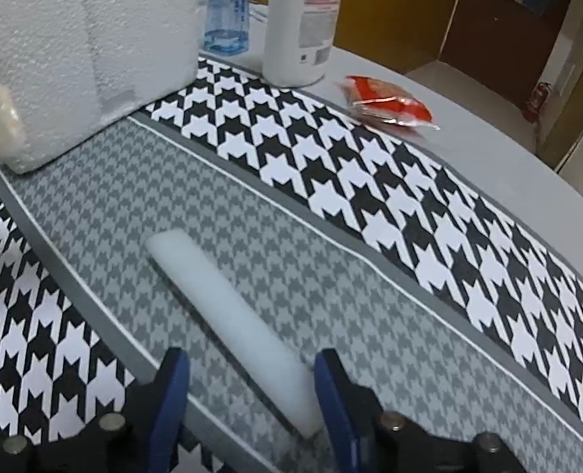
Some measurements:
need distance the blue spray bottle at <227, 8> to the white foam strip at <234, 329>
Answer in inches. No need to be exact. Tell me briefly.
Straight-line distance, the blue spray bottle at <227, 8> to the white foam strip at <234, 329>: 13 inches.
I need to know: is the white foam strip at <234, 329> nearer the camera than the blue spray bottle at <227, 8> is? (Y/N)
Y
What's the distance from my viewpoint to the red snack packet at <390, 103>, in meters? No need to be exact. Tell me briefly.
Looking through the camera, the red snack packet at <390, 103> is about 0.24 meters away.
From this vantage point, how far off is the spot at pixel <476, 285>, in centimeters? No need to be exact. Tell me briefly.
The camera sees the spot at pixel <476, 285> at a depth of 17 centimeters.
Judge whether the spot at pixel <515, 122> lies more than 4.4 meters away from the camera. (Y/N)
N
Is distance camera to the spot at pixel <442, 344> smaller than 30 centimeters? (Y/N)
Y
